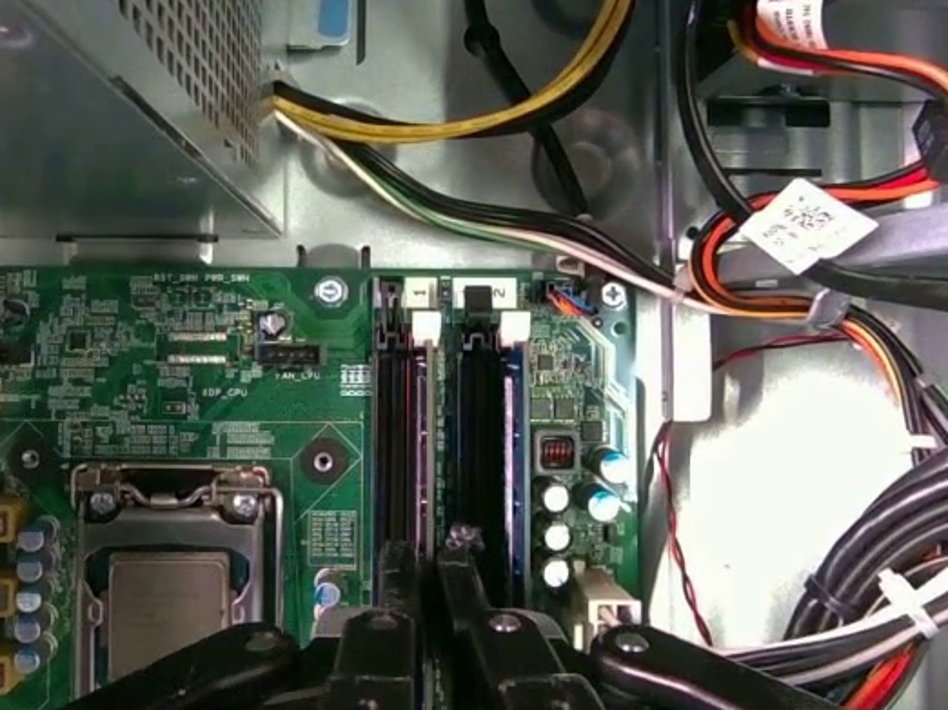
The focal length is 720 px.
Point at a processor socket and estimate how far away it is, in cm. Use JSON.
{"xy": [177, 596], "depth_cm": 17.7}
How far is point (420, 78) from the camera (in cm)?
20.1
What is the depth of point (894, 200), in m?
0.128
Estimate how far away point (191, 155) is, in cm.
10.6
